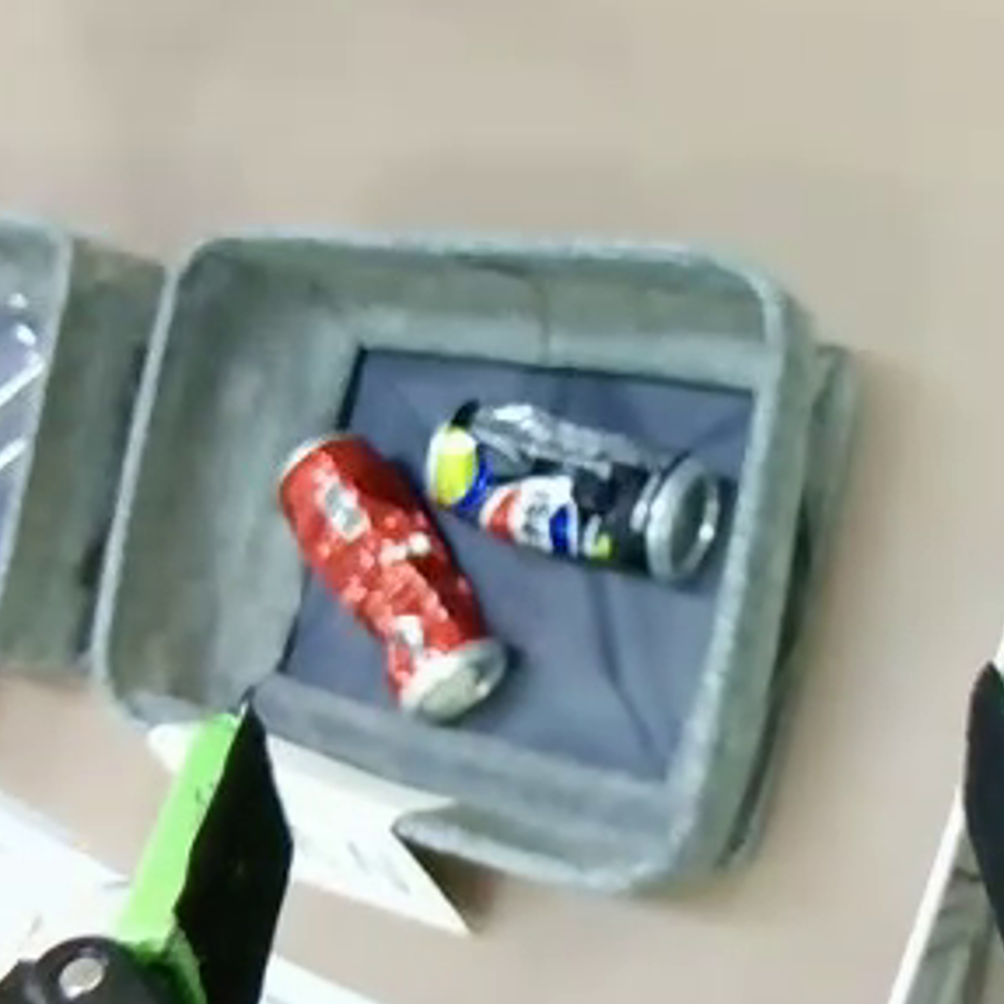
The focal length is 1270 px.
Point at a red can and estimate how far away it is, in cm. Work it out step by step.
Location: (372, 543)
Opposite edges: (345, 603), (441, 546)
Apparent span = √((441 − 345)² + (603 − 546)²) = 112 px
Real span ≈ 4.8 cm
Depth = focal length × real span ÷ apparent span = 1270 × 4.8 ÷ 112 = 54.4 cm
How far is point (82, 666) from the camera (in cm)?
63.5
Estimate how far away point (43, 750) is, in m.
0.63
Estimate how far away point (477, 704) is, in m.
0.53
